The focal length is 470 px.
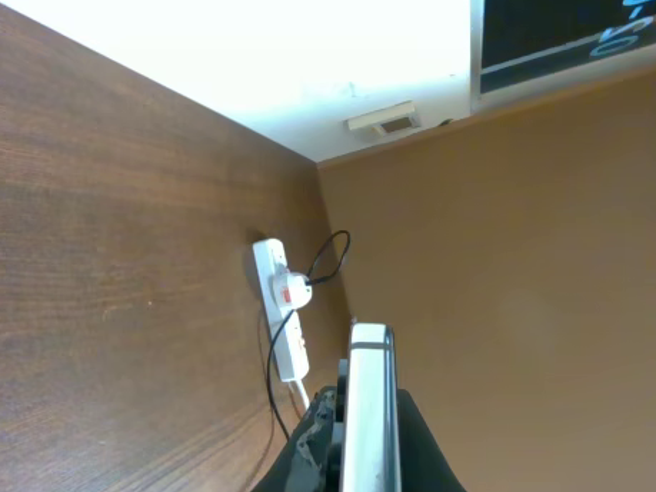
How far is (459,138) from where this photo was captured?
3.180 feet

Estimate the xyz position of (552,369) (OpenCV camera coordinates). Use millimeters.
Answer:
(452, 249, 893)

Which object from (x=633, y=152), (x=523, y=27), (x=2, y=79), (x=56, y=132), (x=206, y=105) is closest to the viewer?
(x=2, y=79)

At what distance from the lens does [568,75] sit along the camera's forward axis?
0.922 m

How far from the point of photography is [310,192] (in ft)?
3.230

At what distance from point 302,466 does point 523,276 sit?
0.945 m

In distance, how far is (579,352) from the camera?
87.6 cm

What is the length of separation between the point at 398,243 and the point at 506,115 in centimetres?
35.4

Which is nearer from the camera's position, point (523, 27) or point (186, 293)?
point (186, 293)

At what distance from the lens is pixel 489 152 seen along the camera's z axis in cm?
94.7

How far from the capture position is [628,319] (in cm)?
84.9

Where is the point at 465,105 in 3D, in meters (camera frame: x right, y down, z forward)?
(0.264, -0.270, 0.871)

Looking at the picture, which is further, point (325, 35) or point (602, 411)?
point (602, 411)

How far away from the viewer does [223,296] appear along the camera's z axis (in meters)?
0.574

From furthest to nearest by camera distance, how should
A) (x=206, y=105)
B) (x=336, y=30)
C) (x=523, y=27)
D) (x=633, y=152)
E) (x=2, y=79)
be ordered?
(x=633, y=152) > (x=523, y=27) > (x=206, y=105) > (x=336, y=30) > (x=2, y=79)

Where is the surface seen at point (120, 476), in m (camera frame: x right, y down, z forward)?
(-0.161, 0.180, 0.375)

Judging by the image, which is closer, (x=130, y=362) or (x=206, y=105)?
(x=130, y=362)

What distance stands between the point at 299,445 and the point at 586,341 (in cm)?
96.9

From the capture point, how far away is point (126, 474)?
380 mm

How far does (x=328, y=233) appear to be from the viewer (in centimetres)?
103.8

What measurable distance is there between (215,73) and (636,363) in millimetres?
893

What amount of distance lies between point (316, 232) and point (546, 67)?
0.589 m

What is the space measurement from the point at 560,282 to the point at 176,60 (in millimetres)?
784
